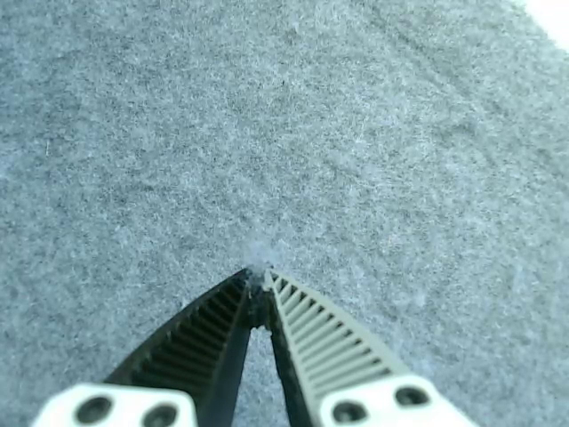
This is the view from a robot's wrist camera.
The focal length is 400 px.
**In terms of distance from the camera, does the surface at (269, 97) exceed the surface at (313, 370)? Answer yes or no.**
yes

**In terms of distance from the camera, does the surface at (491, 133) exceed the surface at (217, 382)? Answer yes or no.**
yes

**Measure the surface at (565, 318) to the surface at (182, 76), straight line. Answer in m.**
approx. 0.196 m

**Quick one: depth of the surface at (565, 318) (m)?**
approx. 0.166 m

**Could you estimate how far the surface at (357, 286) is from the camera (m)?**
approx. 0.167 m

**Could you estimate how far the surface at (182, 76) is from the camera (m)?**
approx. 0.186 m

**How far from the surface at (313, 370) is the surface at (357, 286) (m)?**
approx. 0.085 m

